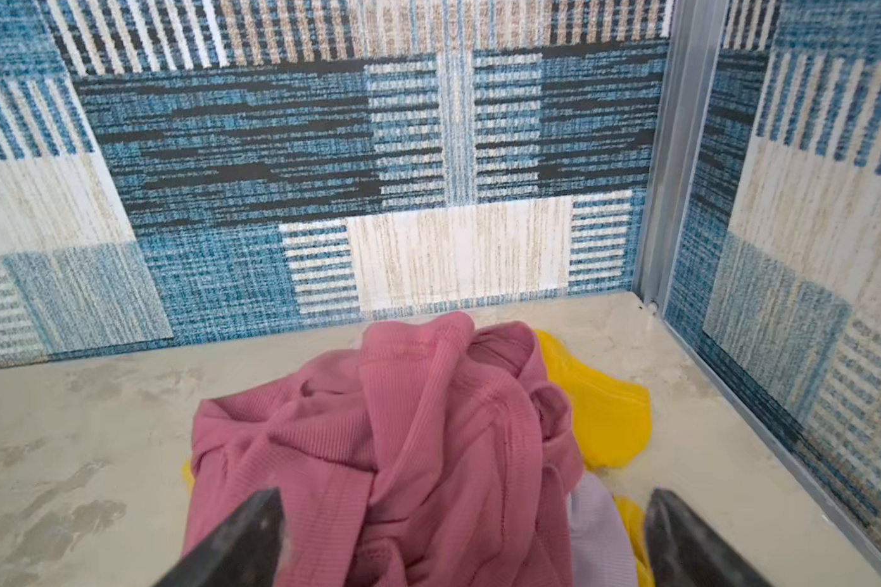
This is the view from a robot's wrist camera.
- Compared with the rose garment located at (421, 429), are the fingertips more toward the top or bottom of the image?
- Bottom
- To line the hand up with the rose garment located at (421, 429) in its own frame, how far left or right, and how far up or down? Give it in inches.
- Left: 0.6 in; down: 1.8 in
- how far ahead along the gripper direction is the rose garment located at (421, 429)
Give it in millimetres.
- 70 mm
